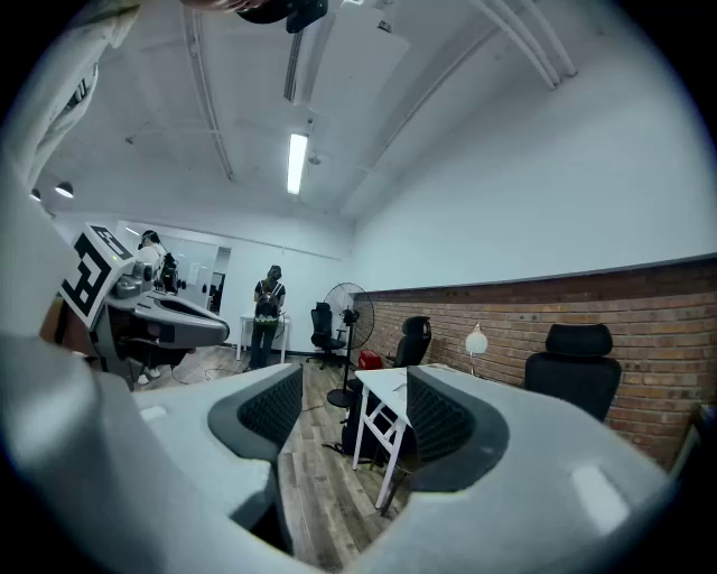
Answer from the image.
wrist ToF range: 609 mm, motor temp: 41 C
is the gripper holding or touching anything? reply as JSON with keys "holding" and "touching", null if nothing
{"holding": null, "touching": null}
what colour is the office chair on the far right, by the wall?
Black
Given 2 meters, is the table at <385, 386> nearer the camera than that?
yes
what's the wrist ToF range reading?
609 mm
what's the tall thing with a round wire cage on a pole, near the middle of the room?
It's a pedestal fan.
